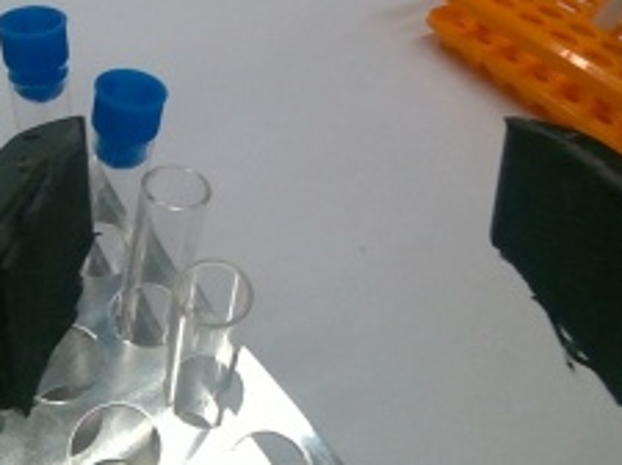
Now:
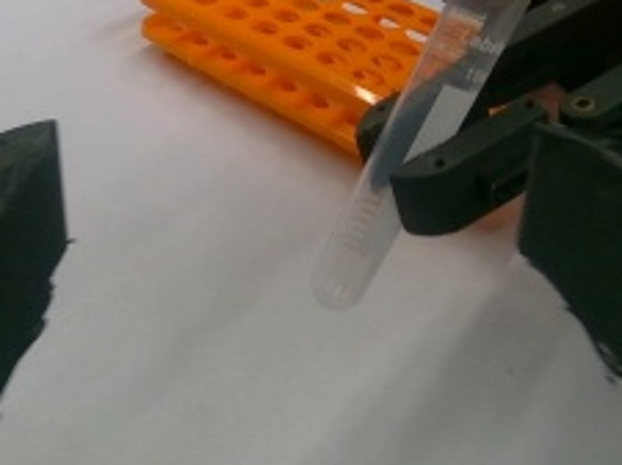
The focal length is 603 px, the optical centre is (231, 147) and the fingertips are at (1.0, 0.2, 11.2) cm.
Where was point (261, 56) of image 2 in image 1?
[558, 63]
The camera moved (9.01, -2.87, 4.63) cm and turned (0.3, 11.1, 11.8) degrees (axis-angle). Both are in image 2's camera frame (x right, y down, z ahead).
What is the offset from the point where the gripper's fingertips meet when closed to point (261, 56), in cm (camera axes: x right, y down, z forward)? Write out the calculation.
Match in image 1: (558, 63)
Lens distortion: small
Corrected for the turn = (558, 63) rotated by (-0.3, -11.1, -11.8) degrees = (399, 24)
Parallax in x = 399 - 261 = 138 px
Pixels from centre = 399 - 231 = 168 px
Depth = (focal length * move right - pixels from centre * move ahead) / parallax = (603 * 9.01 - 168 * 4.63) / 138 = (5433.03 - 777.84) / 138 = 4655.19 / 138 = 33.7 cm
Right of the camera = (x - centre x) * depth / focal length = (261 - 231) * 33.7 / 603 = 1.7 cm
Down from the camera = (y - centre y) * depth / focal length = (56 - 147) * 33.7 / 603 = -5.1 cm
Offset = (right, down, depth) - fingertips = (1.7, -5.1, 33.7) - (1.0, 0.2, 11.2) = (0.7, -5.3, 22.5) cm
Between the fingers? no
